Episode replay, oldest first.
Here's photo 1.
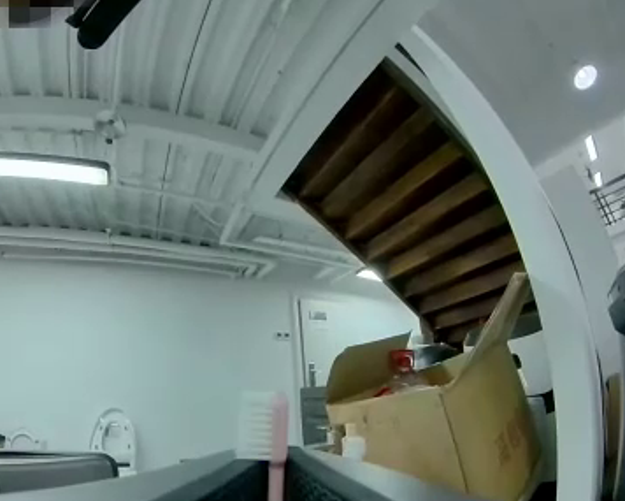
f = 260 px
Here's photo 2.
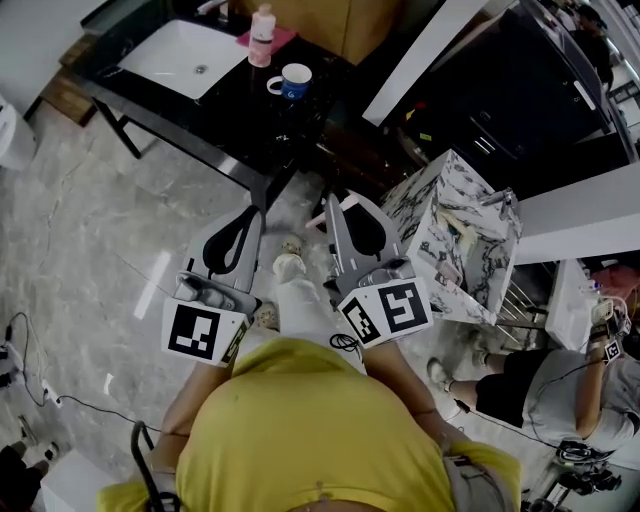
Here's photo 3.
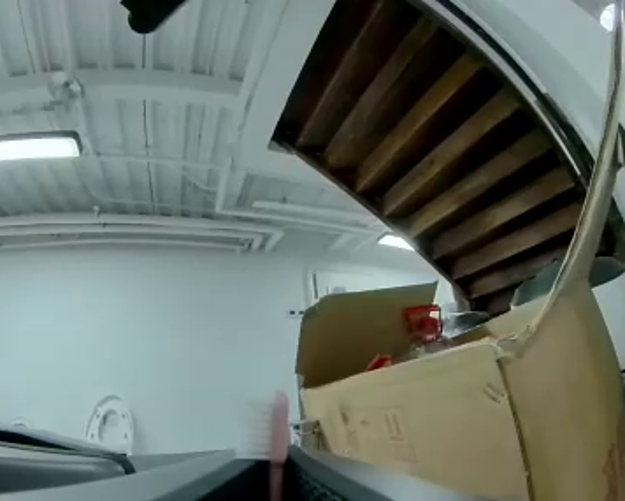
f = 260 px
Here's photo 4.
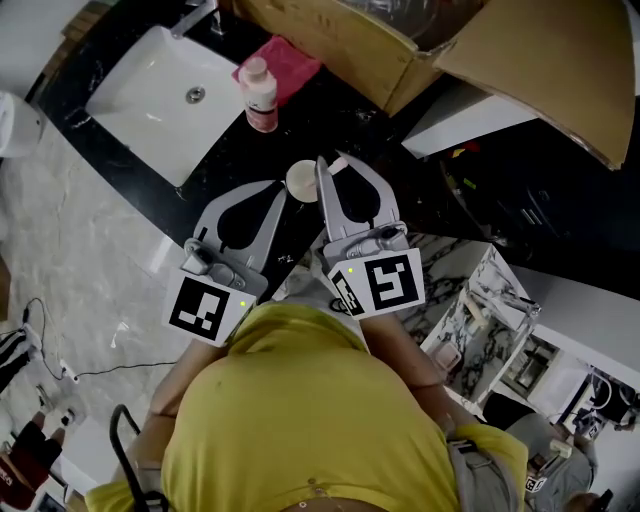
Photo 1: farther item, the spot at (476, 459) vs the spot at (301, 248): The spot at (301, 248)
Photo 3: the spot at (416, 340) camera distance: 0.8 m
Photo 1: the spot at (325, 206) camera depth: 2.3 m
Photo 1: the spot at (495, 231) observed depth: 1.9 m
